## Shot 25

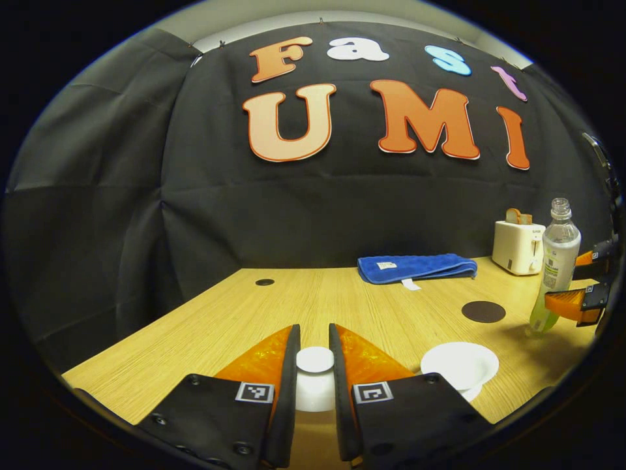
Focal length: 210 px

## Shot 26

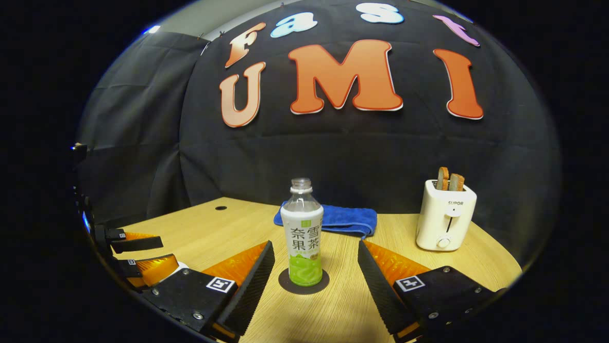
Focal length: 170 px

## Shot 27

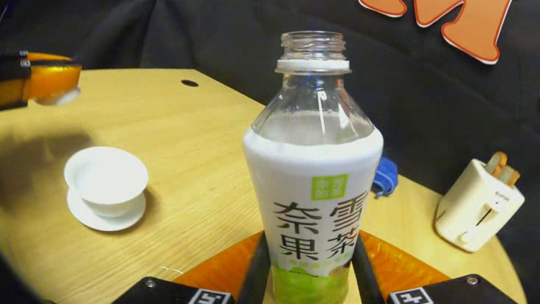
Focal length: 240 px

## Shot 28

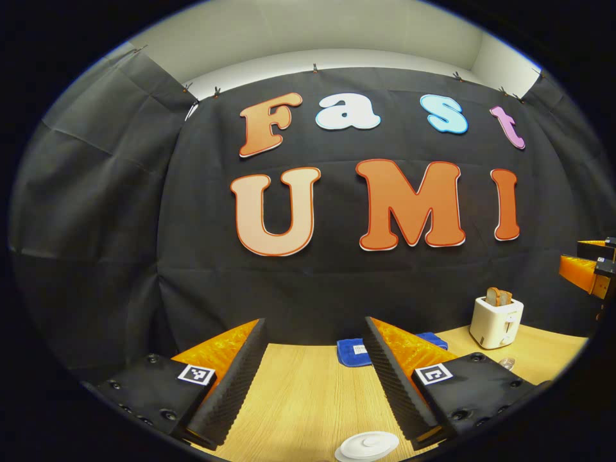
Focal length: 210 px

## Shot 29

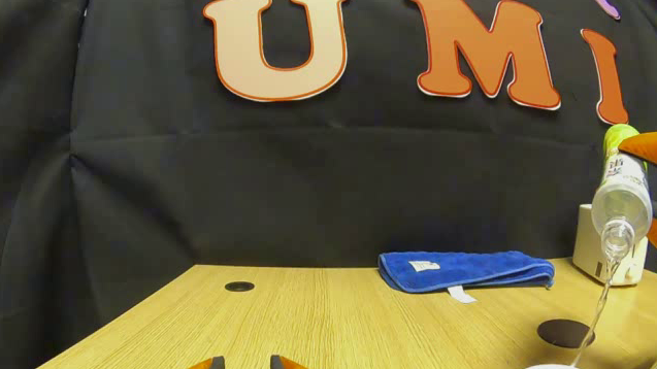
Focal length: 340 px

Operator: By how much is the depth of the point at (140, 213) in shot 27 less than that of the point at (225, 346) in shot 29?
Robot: 110 mm
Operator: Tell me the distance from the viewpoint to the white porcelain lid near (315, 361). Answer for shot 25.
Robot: 95 mm
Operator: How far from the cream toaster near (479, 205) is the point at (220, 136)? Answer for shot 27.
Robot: 495 mm
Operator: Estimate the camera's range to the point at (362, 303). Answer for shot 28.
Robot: 588 mm
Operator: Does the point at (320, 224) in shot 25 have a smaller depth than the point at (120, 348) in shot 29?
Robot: no
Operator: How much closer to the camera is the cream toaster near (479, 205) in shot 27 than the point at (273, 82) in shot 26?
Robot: 258 mm
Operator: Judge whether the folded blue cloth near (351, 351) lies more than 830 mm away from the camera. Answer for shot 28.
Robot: no
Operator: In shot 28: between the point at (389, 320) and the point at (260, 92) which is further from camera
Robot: the point at (260, 92)
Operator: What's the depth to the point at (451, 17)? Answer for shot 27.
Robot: 308 mm
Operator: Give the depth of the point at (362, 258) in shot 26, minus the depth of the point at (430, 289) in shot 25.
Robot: -322 mm
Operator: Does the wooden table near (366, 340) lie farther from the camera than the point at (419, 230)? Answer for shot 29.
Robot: no
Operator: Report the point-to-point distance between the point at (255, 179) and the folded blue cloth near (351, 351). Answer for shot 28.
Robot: 728 mm
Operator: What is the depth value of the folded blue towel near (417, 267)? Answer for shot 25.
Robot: 532 mm
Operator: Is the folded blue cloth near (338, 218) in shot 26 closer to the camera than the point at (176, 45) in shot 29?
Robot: yes
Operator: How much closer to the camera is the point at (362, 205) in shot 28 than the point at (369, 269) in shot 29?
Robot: 108 mm
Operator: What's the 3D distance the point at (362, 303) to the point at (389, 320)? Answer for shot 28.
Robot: 117 mm
